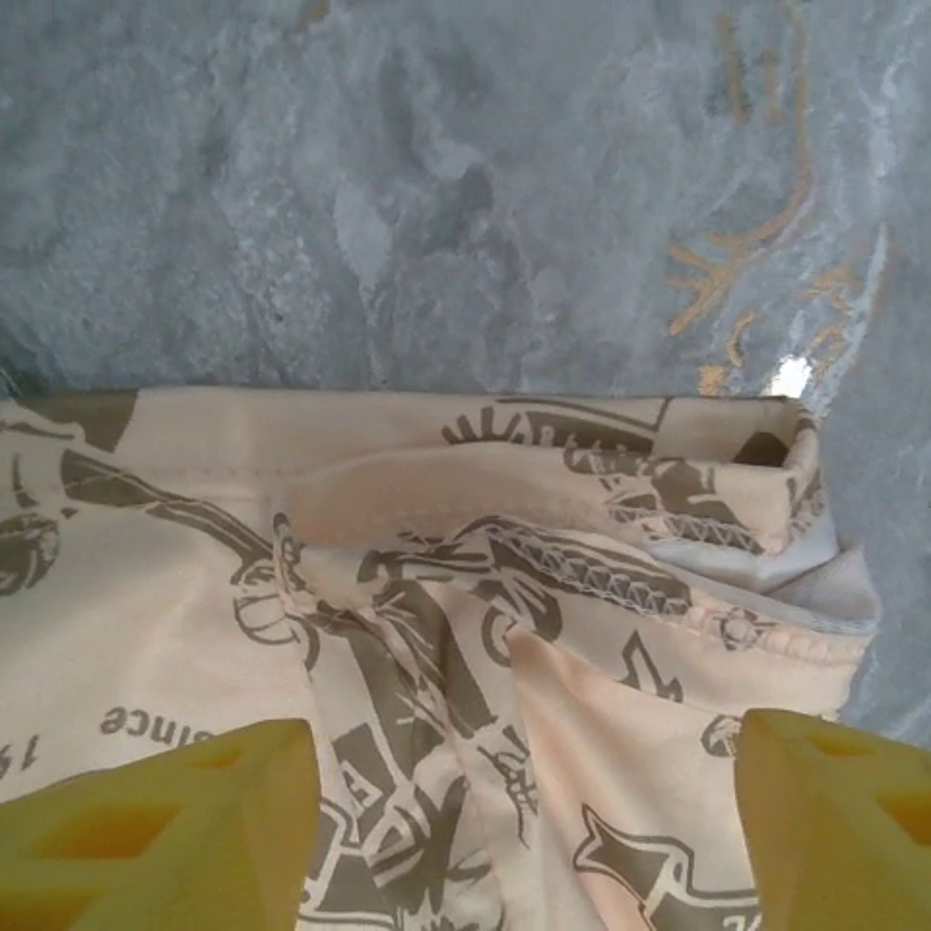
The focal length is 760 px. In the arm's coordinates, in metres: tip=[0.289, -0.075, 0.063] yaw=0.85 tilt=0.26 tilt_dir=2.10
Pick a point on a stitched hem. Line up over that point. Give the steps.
Stitched hem: pixel (674, 604)
Going straight down, the gripper lands at: (511, 646)
Gap right in the picture ~ 0.027 m
Gap up in the picture ~ 0.005 m
Picture right, in the arm's axes = (cos(yaw), sin(yaw)) = (cos(0.85), sin(0.85)) = (0.660, 0.751)
Picture up, in the arm's axes = (-sin(yaw), cos(yaw)) = (-0.751, 0.660)
Move = gap right * picture right + gap up * picture up = 0.027 * (0.660, 0.751) + 0.005 * (-0.751, 0.660) = (0.014, 0.024) m
Goal = tip + move = (0.289, -0.075) + (0.014, 0.024) = (0.303, -0.051) m
Length of the move = sqrt(0.014**2 + 0.024**2) = 0.028 m
Lined up to begin with (within 0.02 m)? 0.028 >= 0.02, so no
